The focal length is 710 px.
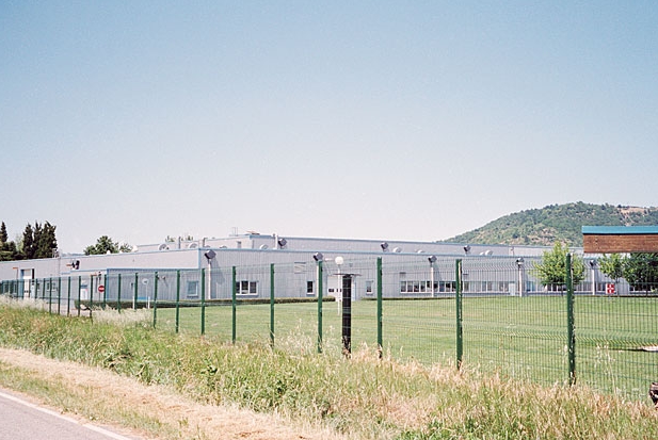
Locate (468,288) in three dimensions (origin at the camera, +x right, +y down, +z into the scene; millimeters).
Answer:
(3257, 1592, 16581)

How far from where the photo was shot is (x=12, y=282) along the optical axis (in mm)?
48395

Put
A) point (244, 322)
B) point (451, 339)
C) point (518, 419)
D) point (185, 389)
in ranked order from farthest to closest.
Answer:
point (244, 322)
point (451, 339)
point (185, 389)
point (518, 419)

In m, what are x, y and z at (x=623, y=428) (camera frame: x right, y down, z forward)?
(3.24, 2.30, 7.77)

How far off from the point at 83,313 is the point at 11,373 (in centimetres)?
1992

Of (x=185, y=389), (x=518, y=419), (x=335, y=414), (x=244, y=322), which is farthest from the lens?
(x=244, y=322)

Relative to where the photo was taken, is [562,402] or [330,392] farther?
[330,392]

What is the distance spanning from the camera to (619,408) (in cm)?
864

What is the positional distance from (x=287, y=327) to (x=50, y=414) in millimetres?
18172

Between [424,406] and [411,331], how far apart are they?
18603mm

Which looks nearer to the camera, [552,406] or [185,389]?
[552,406]

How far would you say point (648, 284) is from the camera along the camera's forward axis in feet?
36.7

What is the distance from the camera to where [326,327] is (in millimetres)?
29069

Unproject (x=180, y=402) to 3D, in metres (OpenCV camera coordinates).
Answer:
(-2.36, 2.91, 11.34)

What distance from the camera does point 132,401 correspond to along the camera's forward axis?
11.6m

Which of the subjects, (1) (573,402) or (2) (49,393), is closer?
(1) (573,402)

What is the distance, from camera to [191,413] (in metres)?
10.4

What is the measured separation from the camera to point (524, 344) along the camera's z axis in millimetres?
22567

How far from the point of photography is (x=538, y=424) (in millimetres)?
7962

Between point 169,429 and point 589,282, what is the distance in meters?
13.5

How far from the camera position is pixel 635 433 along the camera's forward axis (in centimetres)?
763

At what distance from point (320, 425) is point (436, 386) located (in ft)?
6.65

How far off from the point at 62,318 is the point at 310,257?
40153 millimetres
